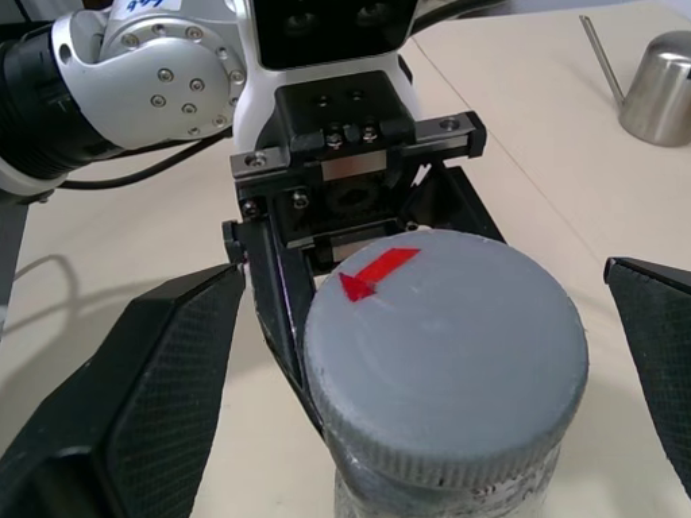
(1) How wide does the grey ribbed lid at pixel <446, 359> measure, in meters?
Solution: The real width of the grey ribbed lid at pixel <446, 359> is roughly 0.045 m.
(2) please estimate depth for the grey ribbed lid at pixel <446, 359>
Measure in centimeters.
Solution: From the lens, the grey ribbed lid at pixel <446, 359> is about 8.4 cm away.
